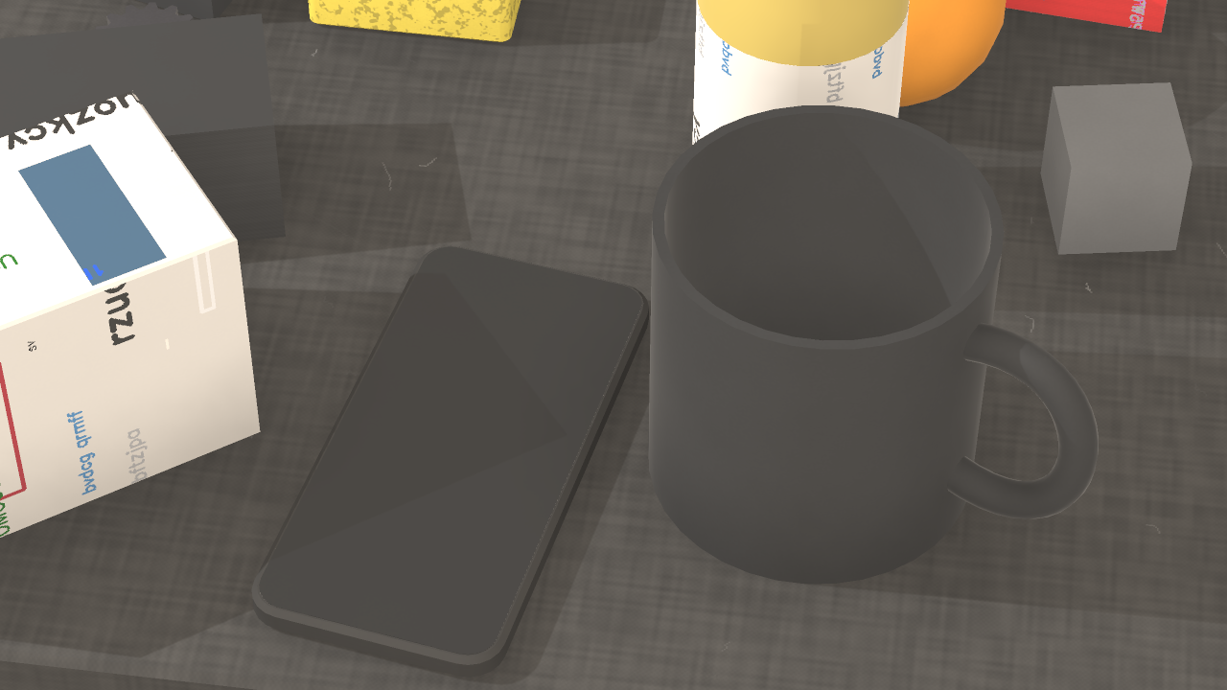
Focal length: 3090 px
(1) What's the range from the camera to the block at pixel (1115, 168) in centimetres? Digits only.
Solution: 87
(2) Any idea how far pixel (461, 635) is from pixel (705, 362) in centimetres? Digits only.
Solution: 9
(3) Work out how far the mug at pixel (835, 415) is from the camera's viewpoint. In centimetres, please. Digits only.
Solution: 76
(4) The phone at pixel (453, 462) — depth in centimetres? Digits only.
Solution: 82
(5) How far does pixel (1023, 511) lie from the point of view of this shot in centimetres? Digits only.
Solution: 79
